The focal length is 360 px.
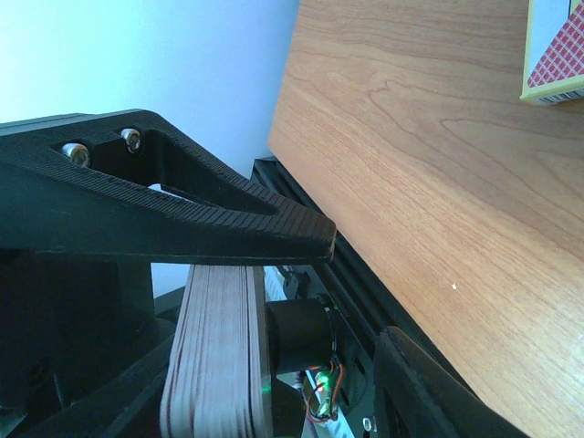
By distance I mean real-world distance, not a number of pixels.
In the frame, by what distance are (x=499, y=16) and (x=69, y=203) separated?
22.2cm

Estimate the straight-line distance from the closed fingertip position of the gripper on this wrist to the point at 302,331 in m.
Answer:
0.21

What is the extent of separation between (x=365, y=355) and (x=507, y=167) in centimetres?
17.1

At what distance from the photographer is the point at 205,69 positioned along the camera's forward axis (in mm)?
461

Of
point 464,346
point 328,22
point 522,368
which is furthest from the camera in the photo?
point 328,22

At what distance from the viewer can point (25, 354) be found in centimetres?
9.8

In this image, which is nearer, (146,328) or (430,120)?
(146,328)

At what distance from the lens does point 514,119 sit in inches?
7.14

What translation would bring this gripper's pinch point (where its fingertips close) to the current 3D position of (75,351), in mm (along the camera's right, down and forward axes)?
(-72, 10, 20)

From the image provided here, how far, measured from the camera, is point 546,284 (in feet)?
0.54

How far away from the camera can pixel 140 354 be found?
0.428 ft

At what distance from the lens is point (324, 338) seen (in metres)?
0.31

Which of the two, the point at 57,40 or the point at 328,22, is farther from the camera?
the point at 57,40

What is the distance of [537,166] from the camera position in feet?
0.56

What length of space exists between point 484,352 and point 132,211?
0.643ft

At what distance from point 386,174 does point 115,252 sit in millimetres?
226

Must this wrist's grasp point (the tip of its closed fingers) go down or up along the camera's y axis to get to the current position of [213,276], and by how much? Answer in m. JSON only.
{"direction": "up", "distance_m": 0.020}

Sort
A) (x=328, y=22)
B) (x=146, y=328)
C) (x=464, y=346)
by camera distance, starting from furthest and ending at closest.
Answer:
(x=328, y=22), (x=464, y=346), (x=146, y=328)

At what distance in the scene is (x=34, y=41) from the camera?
0.39 meters

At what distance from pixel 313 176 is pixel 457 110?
18.0 centimetres

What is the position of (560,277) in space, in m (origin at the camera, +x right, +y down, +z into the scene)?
(0.121, 0.027, 0.160)

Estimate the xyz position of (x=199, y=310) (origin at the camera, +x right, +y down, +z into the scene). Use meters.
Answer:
(-0.020, 0.020, 0.075)

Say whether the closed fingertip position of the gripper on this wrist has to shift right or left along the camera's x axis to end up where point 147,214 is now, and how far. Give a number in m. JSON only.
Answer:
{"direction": "left", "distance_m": 0.032}

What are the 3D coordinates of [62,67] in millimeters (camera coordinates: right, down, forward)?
(-265, -174, 407)

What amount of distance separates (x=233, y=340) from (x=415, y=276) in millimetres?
196

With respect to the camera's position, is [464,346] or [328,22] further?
[328,22]

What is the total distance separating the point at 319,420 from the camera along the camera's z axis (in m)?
0.33
